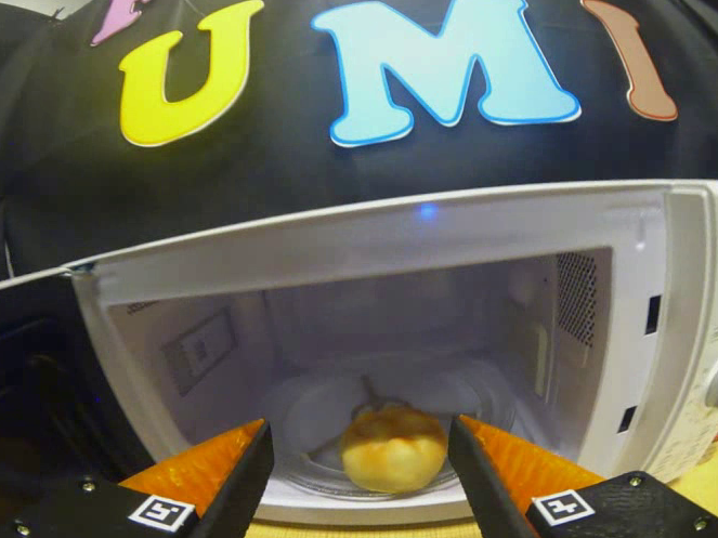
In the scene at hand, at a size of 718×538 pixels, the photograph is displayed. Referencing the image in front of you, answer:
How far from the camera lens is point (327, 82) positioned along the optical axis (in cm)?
44.5

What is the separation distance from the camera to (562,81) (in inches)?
15.11

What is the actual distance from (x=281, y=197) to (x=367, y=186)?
122mm

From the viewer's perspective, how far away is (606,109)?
1.246ft

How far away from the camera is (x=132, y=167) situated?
0.495m

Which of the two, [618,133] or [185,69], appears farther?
[185,69]

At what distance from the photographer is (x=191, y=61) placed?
463mm

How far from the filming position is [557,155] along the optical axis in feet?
1.350

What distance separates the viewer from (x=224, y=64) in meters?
0.457

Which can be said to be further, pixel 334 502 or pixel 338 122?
pixel 338 122

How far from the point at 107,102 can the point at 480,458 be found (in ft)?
2.617

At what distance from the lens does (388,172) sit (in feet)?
1.491

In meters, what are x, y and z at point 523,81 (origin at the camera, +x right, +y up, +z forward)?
(0.229, 0.307, 0.395)

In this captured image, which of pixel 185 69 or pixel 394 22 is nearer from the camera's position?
pixel 394 22

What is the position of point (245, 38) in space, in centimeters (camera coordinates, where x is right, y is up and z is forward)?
(-18.8, 44.3, 44.6)

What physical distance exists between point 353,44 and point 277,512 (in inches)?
24.42

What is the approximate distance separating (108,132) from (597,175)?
2.673ft

